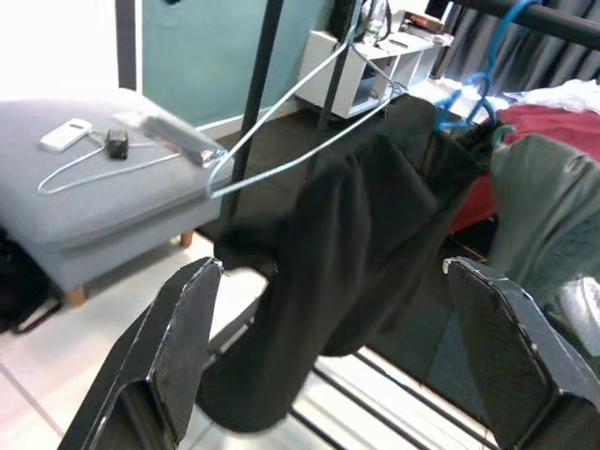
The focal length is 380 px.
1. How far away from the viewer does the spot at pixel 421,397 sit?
0.981 m
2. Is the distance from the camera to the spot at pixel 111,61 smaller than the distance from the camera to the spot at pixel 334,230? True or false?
False
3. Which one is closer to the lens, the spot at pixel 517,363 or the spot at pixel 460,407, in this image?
The spot at pixel 517,363
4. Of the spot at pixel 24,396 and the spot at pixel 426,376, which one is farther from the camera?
The spot at pixel 426,376
